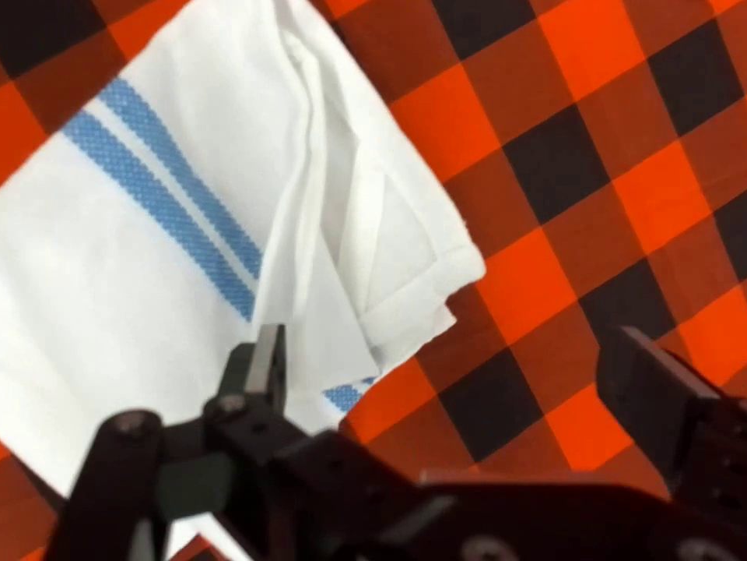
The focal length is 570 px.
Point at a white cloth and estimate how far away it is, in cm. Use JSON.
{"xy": [229, 205], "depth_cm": 19.5}
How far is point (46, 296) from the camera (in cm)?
18.5
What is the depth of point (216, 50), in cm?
18.3
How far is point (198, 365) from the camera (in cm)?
19.7
